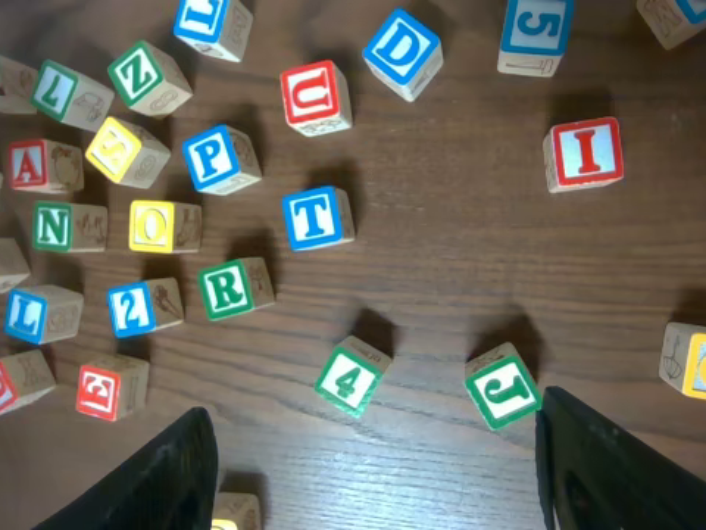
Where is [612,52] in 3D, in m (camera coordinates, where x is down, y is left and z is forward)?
(-0.112, -0.137, 0.245)

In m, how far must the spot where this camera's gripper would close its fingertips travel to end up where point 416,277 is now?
0.186

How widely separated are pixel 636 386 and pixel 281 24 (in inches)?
11.39

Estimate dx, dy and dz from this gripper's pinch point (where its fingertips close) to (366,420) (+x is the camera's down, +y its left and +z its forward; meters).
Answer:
(0.059, -0.007, 0.192)

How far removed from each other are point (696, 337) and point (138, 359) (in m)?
0.321

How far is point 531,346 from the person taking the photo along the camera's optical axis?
0.262 m

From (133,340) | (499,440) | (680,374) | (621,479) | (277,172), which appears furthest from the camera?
(133,340)

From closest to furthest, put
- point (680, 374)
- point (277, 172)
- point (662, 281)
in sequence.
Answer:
1. point (680, 374)
2. point (662, 281)
3. point (277, 172)

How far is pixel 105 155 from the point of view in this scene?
28.9 cm

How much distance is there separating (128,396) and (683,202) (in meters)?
0.339

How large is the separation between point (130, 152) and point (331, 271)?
0.139m

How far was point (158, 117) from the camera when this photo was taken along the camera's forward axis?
0.308 meters

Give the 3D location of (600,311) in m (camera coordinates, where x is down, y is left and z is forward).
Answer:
(0.025, -0.133, 0.252)

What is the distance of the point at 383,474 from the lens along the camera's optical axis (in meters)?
0.286

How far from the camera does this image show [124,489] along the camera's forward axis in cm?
6.6

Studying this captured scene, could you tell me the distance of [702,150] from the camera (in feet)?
0.778

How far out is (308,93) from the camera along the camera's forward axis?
0.256 meters

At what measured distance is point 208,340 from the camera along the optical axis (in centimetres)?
31.1

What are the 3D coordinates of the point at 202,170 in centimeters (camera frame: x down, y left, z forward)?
(-5.4, 8.6, 27.3)

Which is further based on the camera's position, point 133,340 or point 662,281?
point 133,340

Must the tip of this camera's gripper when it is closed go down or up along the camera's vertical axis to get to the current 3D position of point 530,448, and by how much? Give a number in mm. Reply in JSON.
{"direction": "down", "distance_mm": 68}

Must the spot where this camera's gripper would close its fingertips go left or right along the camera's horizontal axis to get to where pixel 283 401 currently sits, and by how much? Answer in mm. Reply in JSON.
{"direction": "left", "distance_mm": 45}

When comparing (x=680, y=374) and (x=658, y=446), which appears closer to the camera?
(x=680, y=374)

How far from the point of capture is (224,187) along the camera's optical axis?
0.940 ft

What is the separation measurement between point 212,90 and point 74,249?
0.435 feet

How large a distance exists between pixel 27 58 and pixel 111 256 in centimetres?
15.4
